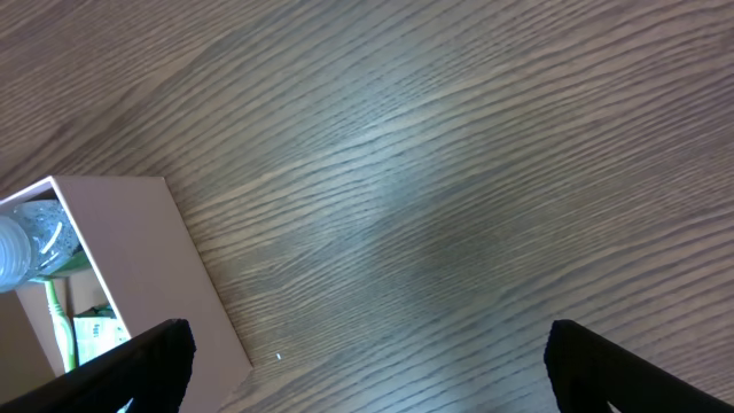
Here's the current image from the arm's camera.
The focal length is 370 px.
The estimated depth of point (321, 234) from the camera is 309 mm.
Measured from the camera, point (28, 257) is 218 mm away.
Point (252, 290) appears at a camera distance of 319 mm.
Checking point (254, 330) against point (203, 382), the one with less depth is point (203, 382).
